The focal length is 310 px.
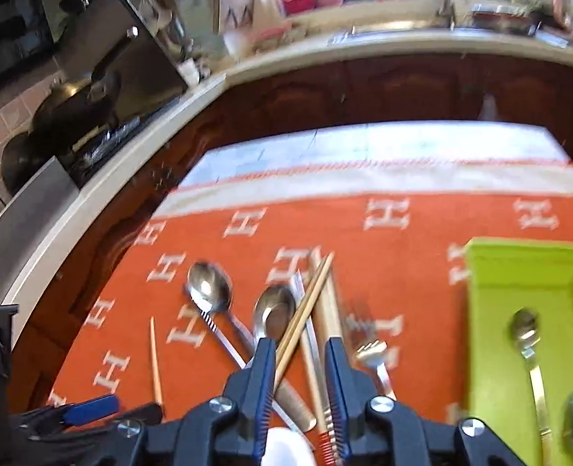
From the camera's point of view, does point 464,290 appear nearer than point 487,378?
No

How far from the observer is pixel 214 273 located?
30.1 cm

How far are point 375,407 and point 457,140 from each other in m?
0.44

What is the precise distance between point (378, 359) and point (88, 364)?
0.33m

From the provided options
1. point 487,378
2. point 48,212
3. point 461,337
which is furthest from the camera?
point 48,212

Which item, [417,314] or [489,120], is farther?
[489,120]

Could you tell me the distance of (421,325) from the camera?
0.21m

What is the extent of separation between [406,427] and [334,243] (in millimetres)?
249

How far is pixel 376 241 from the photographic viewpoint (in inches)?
11.49

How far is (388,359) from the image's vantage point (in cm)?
20.2

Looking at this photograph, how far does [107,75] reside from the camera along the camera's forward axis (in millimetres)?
571

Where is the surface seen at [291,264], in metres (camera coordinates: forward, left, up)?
(0.305, -0.005, -0.031)

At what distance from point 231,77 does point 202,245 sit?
0.67 metres

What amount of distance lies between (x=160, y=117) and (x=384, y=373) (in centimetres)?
71.3

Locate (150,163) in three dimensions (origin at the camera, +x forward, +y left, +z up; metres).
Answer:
(0.585, 0.285, 0.151)

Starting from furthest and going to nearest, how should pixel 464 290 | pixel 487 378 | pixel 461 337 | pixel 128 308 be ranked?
pixel 128 308
pixel 464 290
pixel 461 337
pixel 487 378

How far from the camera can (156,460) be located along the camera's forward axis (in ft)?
0.18

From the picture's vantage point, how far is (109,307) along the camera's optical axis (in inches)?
13.83

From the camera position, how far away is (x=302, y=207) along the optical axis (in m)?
0.37

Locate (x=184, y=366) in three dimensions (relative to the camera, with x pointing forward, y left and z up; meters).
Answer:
(0.251, 0.096, -0.121)

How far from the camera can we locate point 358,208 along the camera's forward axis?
0.34m

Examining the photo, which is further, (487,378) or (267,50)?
(267,50)

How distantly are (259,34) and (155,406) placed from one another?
1224 millimetres
